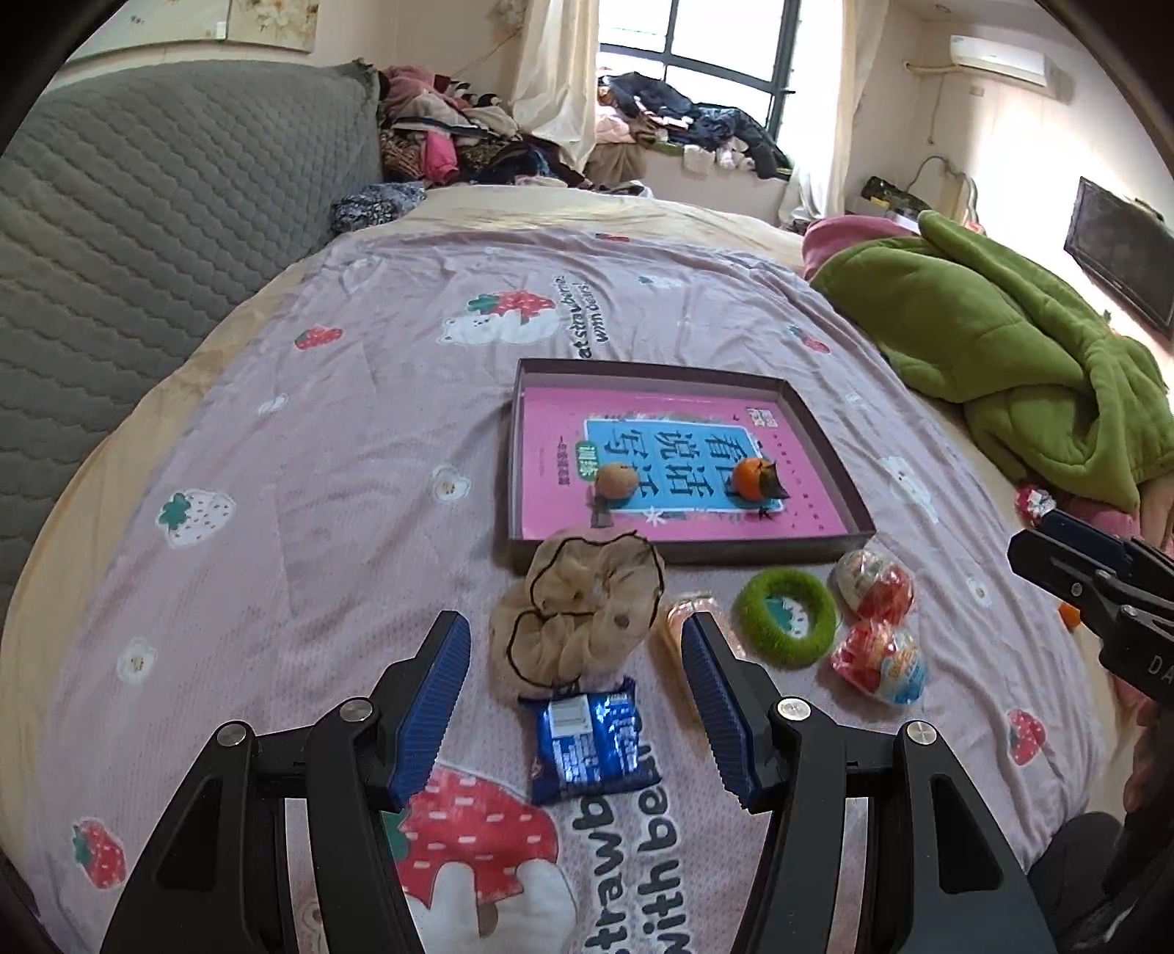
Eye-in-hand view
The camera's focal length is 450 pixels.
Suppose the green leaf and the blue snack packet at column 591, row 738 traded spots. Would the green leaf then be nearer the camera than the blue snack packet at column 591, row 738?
yes

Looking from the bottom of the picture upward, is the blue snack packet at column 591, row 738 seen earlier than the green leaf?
yes

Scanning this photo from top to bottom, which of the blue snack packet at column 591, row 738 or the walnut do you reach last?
the blue snack packet

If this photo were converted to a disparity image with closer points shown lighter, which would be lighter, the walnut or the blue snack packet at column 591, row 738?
the blue snack packet

